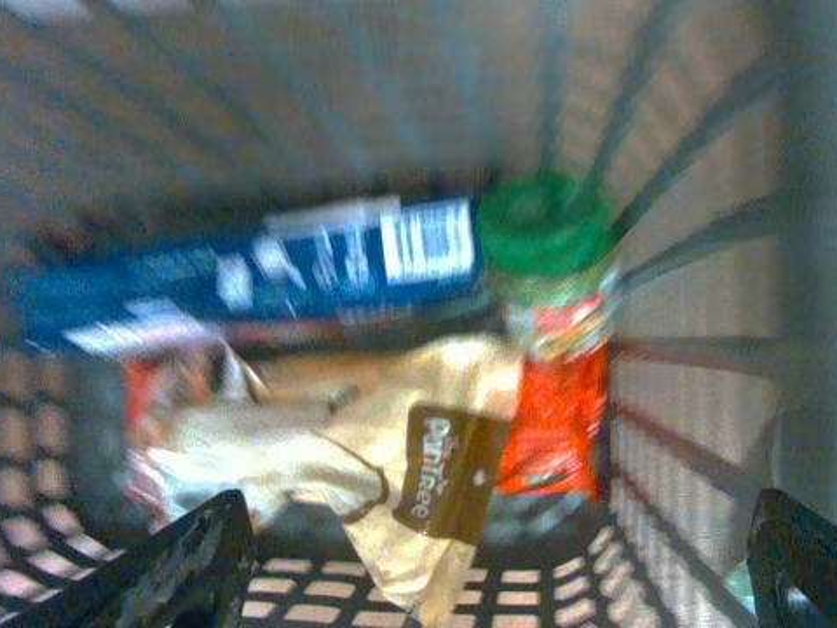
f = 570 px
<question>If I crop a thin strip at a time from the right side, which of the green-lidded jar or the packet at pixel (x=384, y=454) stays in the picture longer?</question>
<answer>the packet</answer>
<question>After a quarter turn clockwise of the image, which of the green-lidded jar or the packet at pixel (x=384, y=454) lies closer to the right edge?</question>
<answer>the green-lidded jar</answer>
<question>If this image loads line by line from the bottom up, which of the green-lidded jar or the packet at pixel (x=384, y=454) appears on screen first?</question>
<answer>the packet</answer>
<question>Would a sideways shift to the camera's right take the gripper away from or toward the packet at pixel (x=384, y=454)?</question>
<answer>away from</answer>
